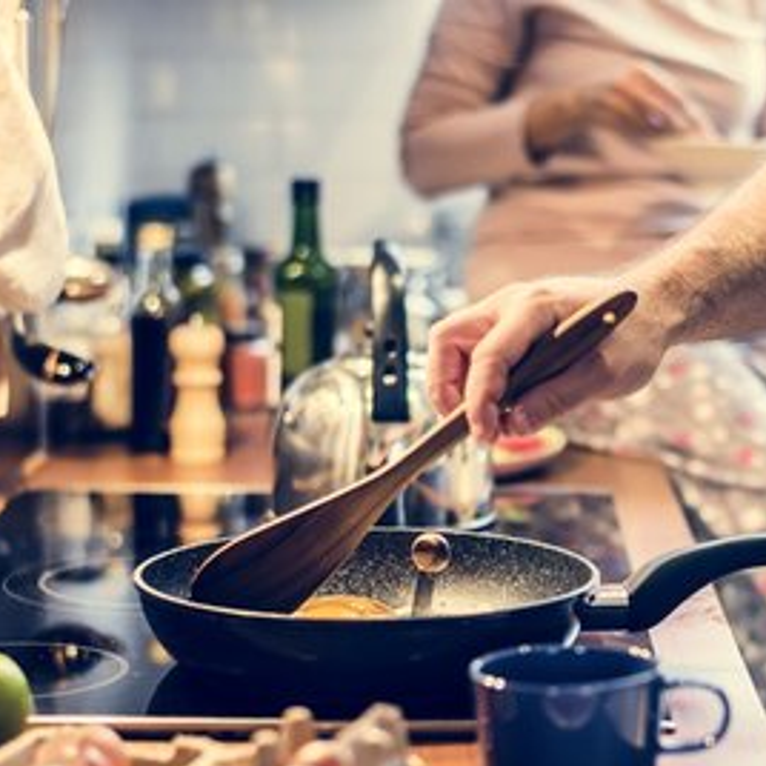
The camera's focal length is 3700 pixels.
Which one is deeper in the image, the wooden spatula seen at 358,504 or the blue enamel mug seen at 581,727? The wooden spatula
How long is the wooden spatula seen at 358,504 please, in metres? 0.303 m
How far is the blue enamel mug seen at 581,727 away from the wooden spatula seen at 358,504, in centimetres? 36.6 cm
